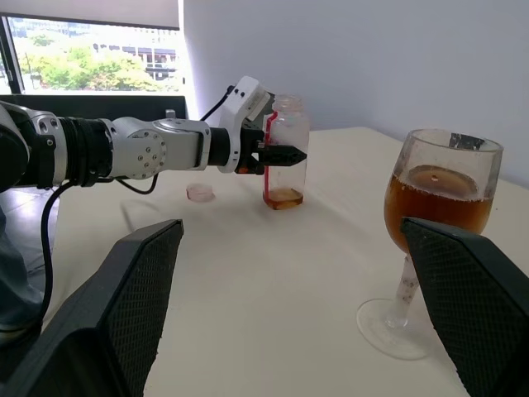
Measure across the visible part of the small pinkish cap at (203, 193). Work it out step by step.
Real span ≈ 4.4 cm
Edges: (186, 193), (213, 193)
Apparent span = 213 - 186 = 27 px
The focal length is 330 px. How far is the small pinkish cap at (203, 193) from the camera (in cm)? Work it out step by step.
Distance from the camera = focal length × real span / apparent span = 330 × 4.4 / 27 = 53.8 cm
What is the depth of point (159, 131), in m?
0.372
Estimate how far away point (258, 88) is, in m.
0.415
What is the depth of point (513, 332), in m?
0.060
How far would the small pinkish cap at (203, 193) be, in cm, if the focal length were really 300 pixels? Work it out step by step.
Distance from the camera = focal length × real span / apparent span = 300 × 4.4 / 27 = 48.9 cm
